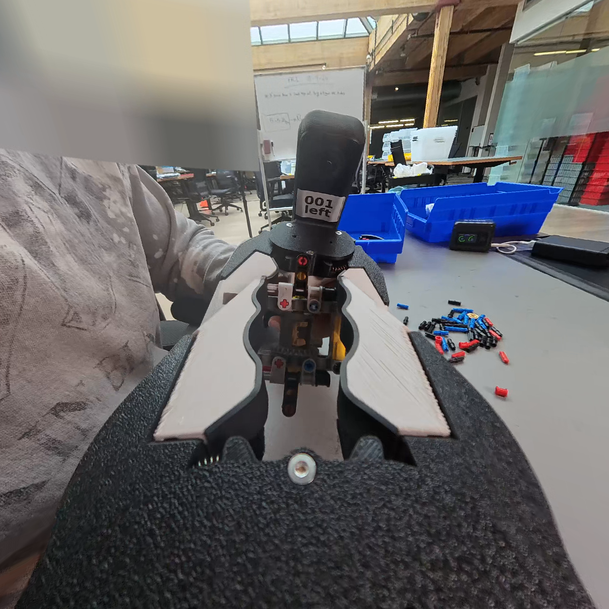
- Is pixel (x=406, y=356) or pixel (x=245, y=230) the nearer one? Tell me briefly.
- In the depth comparison of pixel (x=406, y=356) and pixel (x=245, y=230), the closer one is pixel (x=406, y=356).
- Is pixel (x=160, y=225) or pixel (x=285, y=562) the nearer one? Tell me briefly.
- In the depth comparison of pixel (x=160, y=225) and pixel (x=285, y=562), the closer one is pixel (x=285, y=562).
- Is pixel (x=88, y=246) or pixel (x=325, y=306) the nearer one? Tell me briefly.
- In the depth comparison of pixel (x=88, y=246) and pixel (x=325, y=306), the closer one is pixel (x=325, y=306).
- Quick one: depth of pixel (x=599, y=437)? Tell me briefly.
- The z-distance from the camera to pixel (x=599, y=437) is 18.9 centimeters.
- Pixel (x=245, y=230) to pixel (x=406, y=356), how far? Tell me briefly.
- As the crow flies, pixel (x=245, y=230) to pixel (x=406, y=356) is 411.1 centimeters.
